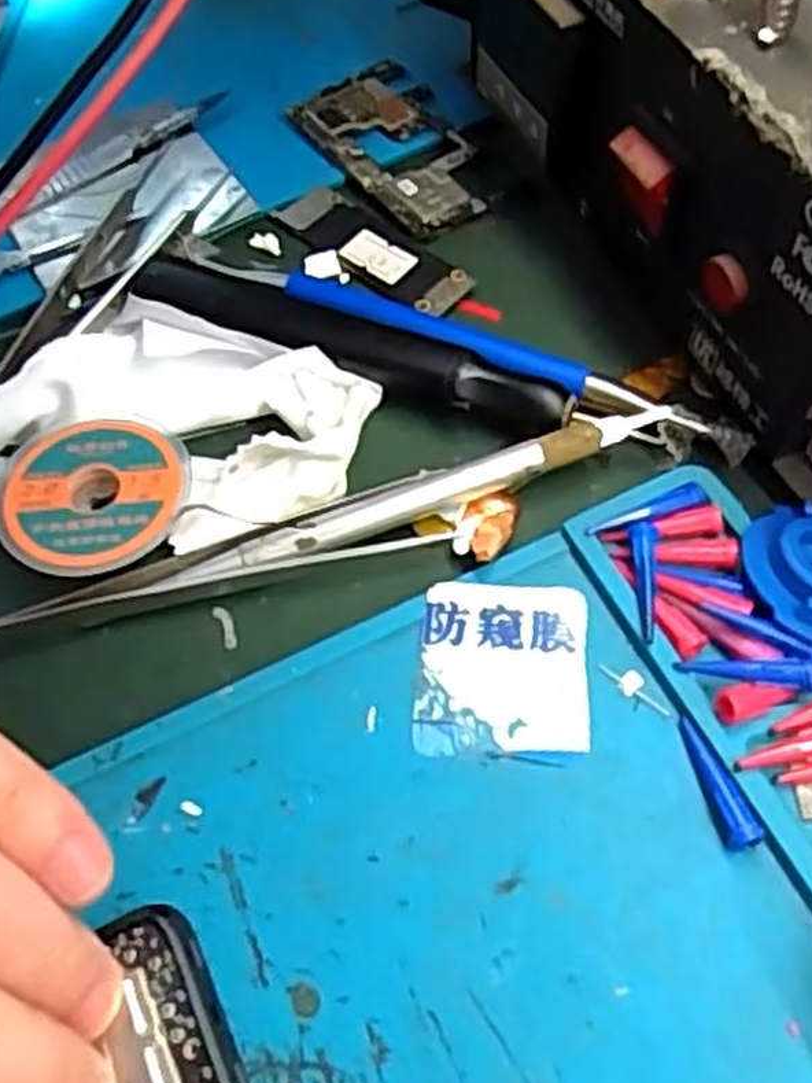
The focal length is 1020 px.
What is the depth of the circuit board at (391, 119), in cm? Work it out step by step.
Endpoints: (333, 85), (469, 221)
True size ≈ 6.1 cm
Apparent size = √((469 - 333)² + (221 - 85)²) = 192 px
Depth = focal length · true size / apparent size = 1020 · 6.1 / 192 = 32.4 cm
